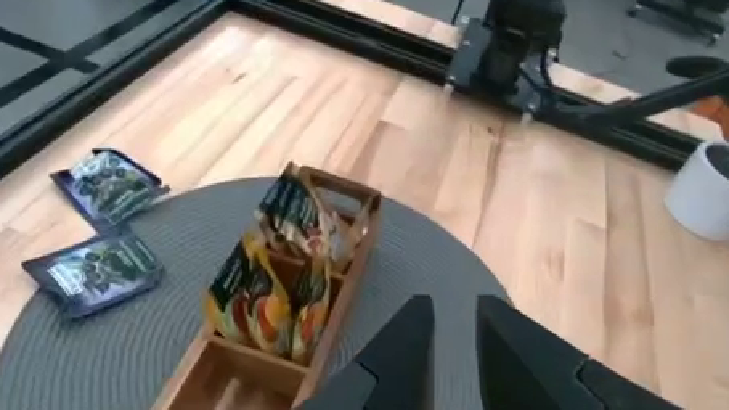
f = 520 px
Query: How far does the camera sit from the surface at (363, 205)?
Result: 41.9 cm
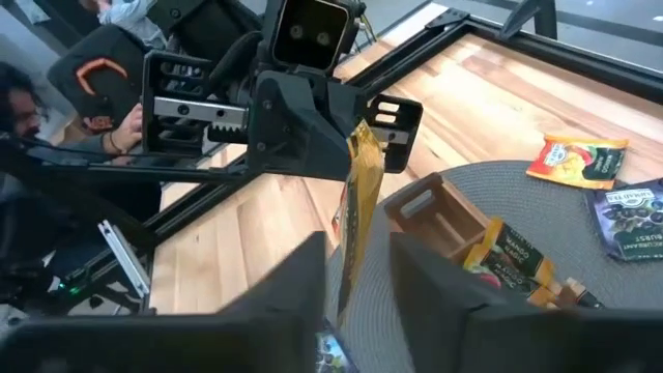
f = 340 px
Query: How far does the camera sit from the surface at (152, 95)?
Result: 18.0 cm
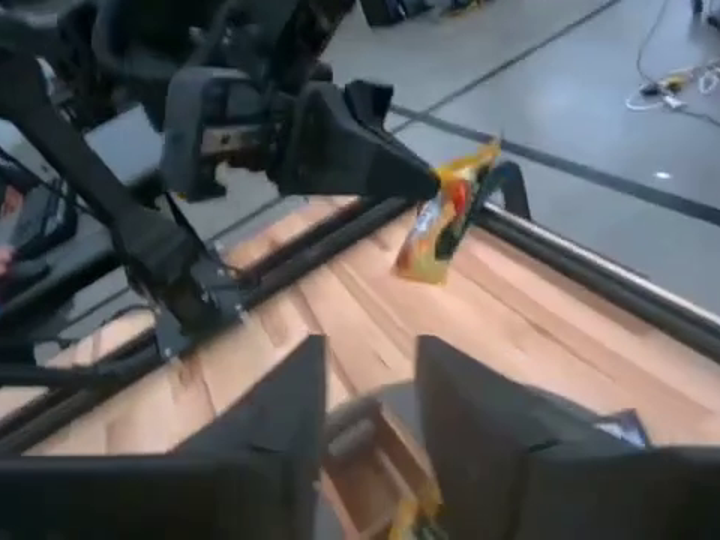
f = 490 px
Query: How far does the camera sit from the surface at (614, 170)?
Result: 198.0 cm
